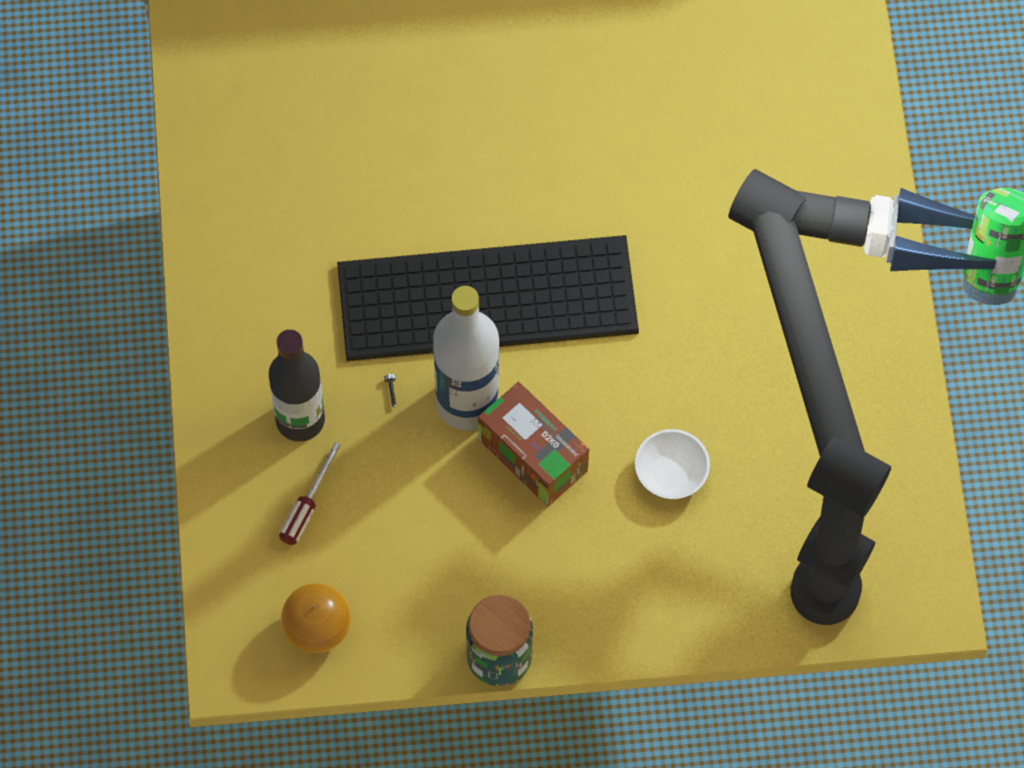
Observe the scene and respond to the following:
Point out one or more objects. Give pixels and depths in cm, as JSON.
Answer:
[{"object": "bowl", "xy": [672, 464], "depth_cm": 401.8}, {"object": "screwdriver", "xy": [304, 506], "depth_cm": 397.3}]

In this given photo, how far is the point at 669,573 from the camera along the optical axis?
3.968 meters

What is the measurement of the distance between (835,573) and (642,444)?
1.056ft

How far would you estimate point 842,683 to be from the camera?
15.343 ft

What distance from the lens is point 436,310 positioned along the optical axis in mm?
4082

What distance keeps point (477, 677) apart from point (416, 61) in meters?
0.824

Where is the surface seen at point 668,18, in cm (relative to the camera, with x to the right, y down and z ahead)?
(19.9, -46.5, 426.3)

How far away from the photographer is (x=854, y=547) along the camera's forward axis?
3.747 m

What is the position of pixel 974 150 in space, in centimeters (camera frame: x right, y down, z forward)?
(69.1, -34.9, 500.6)

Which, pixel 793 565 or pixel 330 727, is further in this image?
pixel 330 727

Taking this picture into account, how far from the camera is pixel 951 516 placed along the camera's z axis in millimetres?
3998

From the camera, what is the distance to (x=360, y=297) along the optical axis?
4.088 metres

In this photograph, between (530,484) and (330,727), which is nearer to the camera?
(530,484)

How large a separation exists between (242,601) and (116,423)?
931 mm

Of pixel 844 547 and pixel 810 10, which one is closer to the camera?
pixel 844 547

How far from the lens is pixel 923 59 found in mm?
5066

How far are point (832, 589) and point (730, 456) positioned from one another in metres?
0.239

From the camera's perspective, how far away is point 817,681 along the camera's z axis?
184.16 inches
